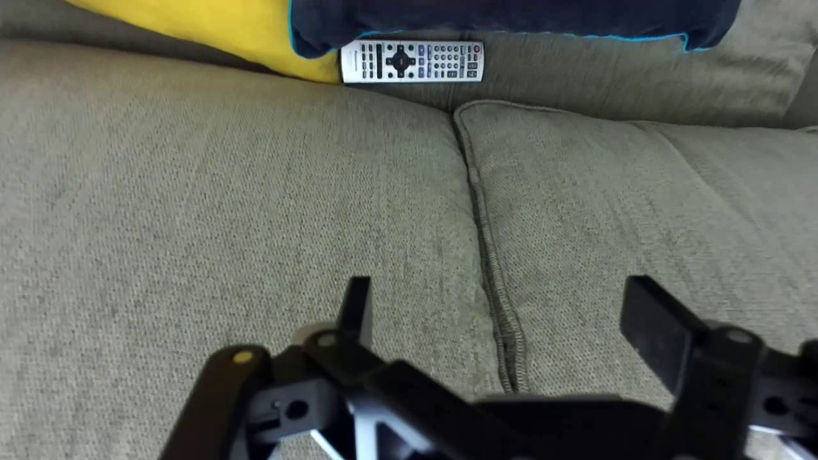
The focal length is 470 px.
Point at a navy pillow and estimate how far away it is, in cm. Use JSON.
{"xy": [328, 21], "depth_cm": 42.4}
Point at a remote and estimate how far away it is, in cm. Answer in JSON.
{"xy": [379, 61], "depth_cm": 58.0}
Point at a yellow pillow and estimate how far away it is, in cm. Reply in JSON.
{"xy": [243, 26], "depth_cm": 47.9}
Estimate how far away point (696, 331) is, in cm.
12.5
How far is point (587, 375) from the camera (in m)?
0.393
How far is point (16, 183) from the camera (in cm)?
36.4
